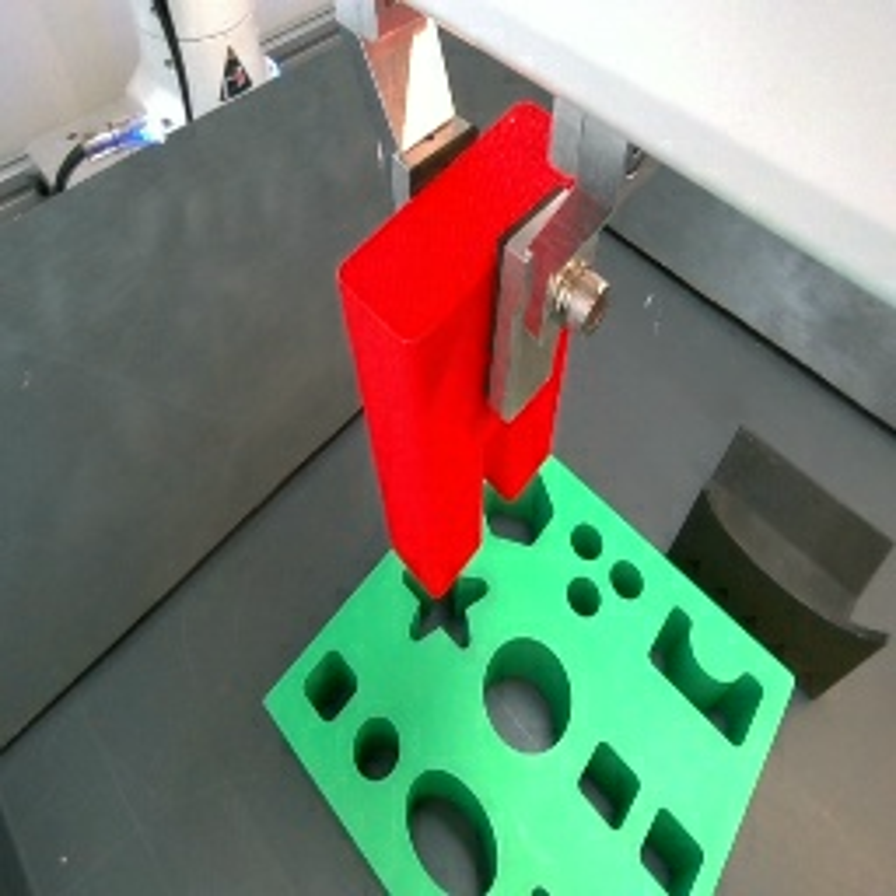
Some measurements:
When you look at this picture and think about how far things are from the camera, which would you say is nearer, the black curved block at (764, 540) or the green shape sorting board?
The green shape sorting board

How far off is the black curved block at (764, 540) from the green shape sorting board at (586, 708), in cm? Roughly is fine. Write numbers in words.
Twenty centimetres

